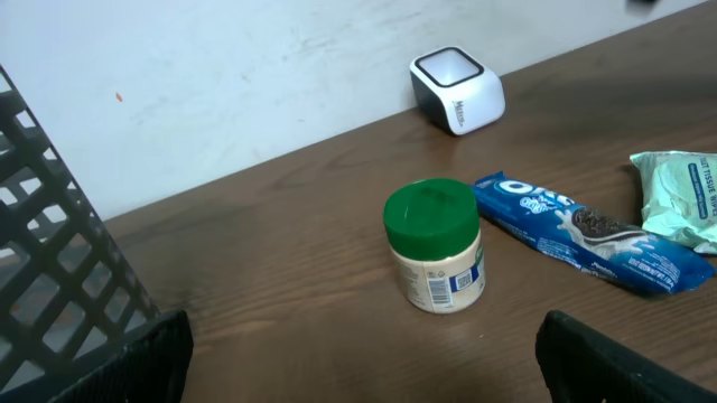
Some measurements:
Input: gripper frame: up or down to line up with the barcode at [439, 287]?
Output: Down.
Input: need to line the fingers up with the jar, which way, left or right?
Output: Right.
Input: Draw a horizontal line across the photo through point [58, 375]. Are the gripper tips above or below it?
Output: Above.
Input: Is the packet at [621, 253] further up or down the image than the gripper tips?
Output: Up.
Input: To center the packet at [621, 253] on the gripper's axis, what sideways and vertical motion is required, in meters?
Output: Right 0.178 m, down 0.067 m.
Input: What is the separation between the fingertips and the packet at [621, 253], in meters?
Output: 0.233 m.
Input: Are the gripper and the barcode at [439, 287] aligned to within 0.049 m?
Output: No.
